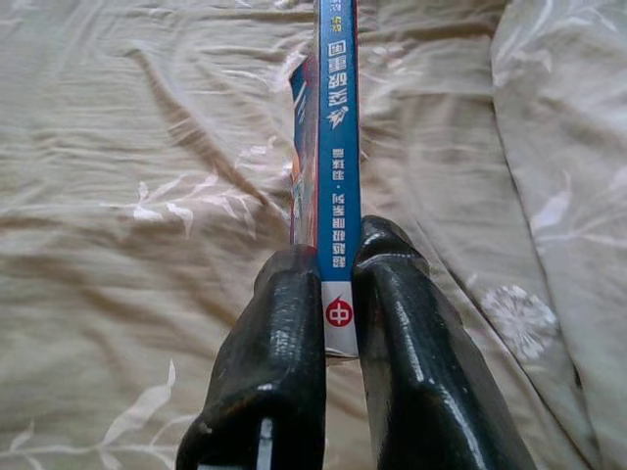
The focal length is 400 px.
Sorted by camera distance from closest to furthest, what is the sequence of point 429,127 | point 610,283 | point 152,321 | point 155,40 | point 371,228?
point 371,228
point 610,283
point 152,321
point 429,127
point 155,40

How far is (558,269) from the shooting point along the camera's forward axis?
309 millimetres

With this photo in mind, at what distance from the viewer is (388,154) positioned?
0.41 meters

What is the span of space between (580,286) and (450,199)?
0.436 feet

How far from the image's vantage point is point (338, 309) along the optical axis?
83 mm

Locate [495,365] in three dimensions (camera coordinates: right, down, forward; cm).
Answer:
(14.3, 10.1, 29.9)

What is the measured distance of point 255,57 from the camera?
491 mm

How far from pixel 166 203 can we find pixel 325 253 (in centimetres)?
31.5

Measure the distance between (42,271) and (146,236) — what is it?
0.301 ft

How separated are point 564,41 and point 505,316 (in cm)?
27.3

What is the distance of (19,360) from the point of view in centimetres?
30.8

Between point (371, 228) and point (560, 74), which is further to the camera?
point (560, 74)

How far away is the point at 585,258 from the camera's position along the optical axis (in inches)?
11.58

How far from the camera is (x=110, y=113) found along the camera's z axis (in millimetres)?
445

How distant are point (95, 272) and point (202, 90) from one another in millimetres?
241

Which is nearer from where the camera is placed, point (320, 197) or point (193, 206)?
point (320, 197)

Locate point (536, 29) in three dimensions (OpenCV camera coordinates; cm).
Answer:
(23.6, -21.1, 40.1)

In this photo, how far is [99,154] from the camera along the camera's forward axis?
0.41 metres

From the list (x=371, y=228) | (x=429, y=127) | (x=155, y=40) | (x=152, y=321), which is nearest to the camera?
(x=371, y=228)

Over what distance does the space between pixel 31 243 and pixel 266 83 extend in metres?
0.30

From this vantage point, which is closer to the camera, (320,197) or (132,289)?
(320,197)

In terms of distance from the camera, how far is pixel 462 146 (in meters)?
0.41

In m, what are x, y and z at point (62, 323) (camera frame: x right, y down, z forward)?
(-0.202, 0.074, 0.323)
